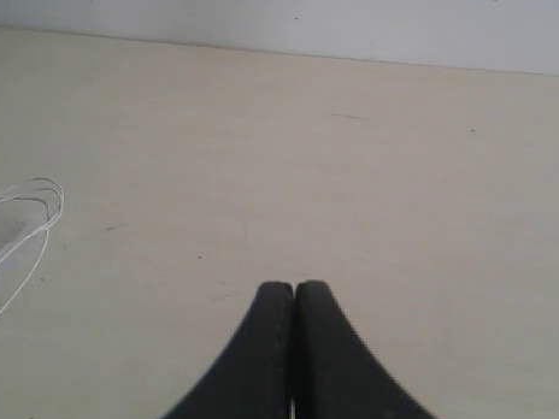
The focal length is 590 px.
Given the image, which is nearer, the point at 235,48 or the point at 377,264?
the point at 377,264

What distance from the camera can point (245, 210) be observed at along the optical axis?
458 millimetres

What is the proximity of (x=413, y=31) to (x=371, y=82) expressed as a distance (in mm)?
79

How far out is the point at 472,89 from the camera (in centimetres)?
62.7

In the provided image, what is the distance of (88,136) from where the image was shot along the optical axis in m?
0.54

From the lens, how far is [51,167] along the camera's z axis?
0.50 metres

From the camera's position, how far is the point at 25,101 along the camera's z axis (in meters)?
0.59

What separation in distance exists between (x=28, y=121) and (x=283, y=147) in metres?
0.24

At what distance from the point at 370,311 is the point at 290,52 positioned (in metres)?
0.41

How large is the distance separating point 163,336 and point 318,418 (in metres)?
0.30

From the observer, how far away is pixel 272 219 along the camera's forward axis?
1.472ft

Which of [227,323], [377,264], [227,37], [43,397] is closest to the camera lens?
[43,397]

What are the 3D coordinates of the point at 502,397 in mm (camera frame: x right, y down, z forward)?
(121, 101, 331)

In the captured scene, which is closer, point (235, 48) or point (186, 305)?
point (186, 305)

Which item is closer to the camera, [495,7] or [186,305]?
[186,305]

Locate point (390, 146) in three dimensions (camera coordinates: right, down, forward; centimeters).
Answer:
(10.1, -5.7, 53.4)

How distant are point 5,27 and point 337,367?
783 mm

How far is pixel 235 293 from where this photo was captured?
39.0cm

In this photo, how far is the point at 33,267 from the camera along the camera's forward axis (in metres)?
0.41

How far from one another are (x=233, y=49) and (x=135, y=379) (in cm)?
46.9

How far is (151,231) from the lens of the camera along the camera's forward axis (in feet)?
1.44

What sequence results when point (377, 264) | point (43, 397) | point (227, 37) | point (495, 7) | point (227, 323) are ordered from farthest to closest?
point (227, 37)
point (495, 7)
point (377, 264)
point (227, 323)
point (43, 397)

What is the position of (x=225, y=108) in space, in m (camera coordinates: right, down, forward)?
(-0.053, -0.100, 0.586)
